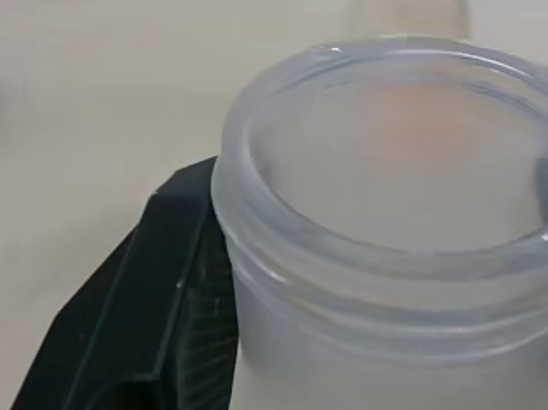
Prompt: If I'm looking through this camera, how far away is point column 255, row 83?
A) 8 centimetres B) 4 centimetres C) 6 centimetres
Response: A)

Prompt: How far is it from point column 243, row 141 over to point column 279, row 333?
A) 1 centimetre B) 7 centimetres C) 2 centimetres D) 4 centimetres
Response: C)

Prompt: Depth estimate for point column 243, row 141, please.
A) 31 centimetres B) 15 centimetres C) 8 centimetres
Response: C)

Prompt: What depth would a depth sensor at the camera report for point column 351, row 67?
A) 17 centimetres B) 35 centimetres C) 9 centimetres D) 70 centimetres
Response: C)

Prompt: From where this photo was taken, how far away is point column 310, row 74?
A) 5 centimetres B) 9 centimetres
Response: B)

